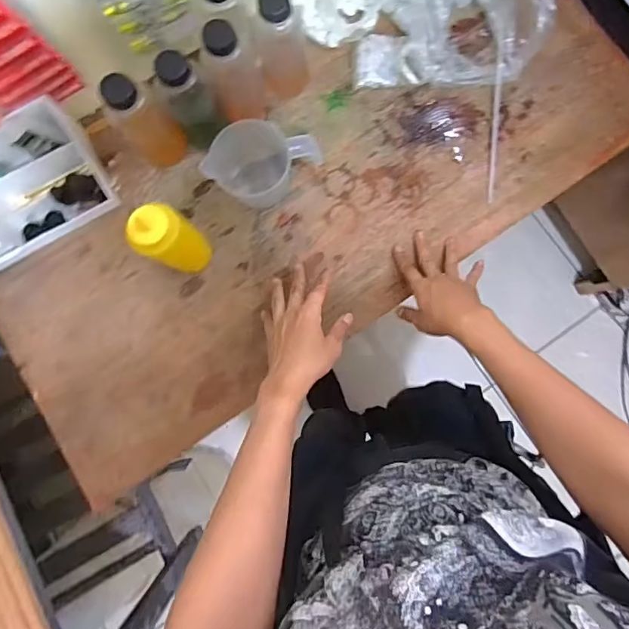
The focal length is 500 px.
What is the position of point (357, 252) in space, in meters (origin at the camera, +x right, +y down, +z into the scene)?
(0.064, -0.094, 0.720)

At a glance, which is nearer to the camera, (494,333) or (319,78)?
(494,333)

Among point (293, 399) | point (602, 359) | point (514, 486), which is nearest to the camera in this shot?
point (514, 486)

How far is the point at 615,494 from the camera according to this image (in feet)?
1.367

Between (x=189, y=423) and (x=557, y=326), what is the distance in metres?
1.141

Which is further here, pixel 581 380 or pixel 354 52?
pixel 581 380

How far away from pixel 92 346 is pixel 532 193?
66.0cm

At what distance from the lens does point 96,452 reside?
0.699 m

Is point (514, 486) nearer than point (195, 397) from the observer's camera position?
Yes

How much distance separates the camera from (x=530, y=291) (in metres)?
1.468

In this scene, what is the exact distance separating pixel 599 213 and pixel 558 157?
441 mm

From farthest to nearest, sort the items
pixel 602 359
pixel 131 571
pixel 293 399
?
1. pixel 602 359
2. pixel 131 571
3. pixel 293 399

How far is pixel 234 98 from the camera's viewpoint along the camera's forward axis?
2.145ft

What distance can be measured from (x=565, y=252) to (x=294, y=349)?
1.130m

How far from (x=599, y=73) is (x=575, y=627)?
726 millimetres

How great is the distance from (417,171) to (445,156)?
1.77 inches

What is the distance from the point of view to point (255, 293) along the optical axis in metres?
0.712

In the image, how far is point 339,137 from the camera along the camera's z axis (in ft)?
2.346

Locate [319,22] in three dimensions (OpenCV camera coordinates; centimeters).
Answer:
(0.8, -43.3, 68.5)

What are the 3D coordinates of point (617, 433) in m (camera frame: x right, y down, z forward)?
(0.252, 0.095, 0.430)

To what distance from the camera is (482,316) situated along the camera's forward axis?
561 millimetres

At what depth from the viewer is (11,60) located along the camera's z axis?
528 mm

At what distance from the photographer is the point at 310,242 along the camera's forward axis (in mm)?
710
